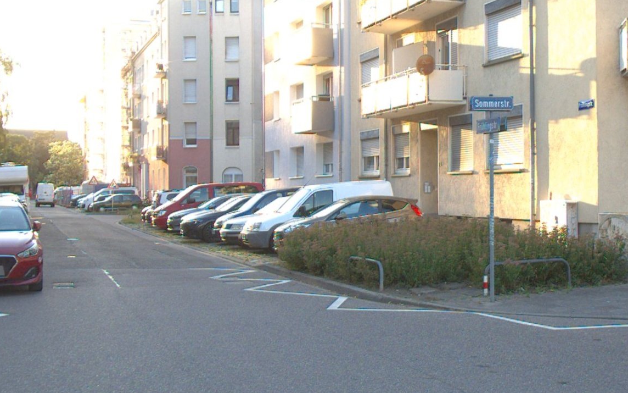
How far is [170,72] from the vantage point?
76479 mm

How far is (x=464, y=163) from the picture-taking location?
25748 mm

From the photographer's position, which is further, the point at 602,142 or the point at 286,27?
the point at 286,27

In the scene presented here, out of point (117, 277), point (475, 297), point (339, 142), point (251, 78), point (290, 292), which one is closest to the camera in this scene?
point (475, 297)

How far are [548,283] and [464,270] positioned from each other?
5.70ft

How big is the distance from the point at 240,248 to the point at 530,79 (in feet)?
31.1

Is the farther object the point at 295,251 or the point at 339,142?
the point at 339,142

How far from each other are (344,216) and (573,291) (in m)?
8.17

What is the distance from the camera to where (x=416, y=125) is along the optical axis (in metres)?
28.7

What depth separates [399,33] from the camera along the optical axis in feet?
98.3

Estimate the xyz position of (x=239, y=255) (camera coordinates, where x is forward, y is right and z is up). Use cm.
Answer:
(2311, -191, -145)

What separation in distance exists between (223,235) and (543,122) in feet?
32.9

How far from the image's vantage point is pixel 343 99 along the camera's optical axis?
34837mm

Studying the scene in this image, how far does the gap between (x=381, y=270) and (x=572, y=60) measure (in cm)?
841

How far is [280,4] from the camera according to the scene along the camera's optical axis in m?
43.3

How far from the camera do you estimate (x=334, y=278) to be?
52.7ft

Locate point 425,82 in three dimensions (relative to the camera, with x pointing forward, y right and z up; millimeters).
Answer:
(25352, 3196, 3124)

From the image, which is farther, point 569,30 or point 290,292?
point 569,30

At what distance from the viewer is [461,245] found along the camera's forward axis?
15.6 metres

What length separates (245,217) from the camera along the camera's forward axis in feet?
85.5

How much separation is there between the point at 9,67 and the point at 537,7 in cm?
5592

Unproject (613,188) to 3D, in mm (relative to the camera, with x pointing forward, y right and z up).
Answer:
(19204, 6646, 169)

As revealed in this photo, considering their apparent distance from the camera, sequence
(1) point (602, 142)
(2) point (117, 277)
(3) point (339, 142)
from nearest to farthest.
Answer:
(2) point (117, 277), (1) point (602, 142), (3) point (339, 142)
